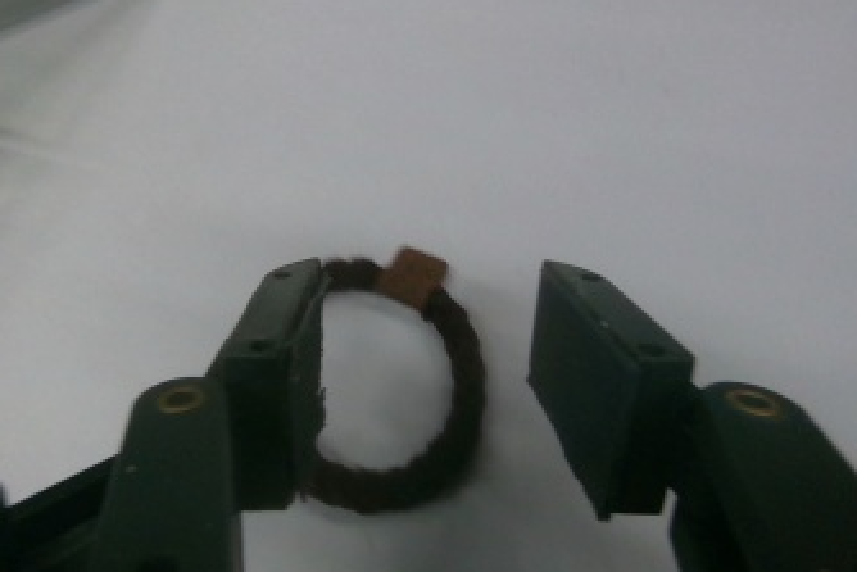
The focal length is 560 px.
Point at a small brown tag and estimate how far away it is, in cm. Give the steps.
Pixel: (414, 275)
Endpoints: (388, 266), (439, 289)
Apparent size = sqrt((439 - 388)**2 + (289 - 266)**2) = 56 px
True size ~ 1.4 cm
Depth = focal length * true size / apparent size = 560 * 1.4 / 56 = 14.0 cm
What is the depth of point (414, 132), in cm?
17.3
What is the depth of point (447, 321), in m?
0.137
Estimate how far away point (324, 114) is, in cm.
17.9
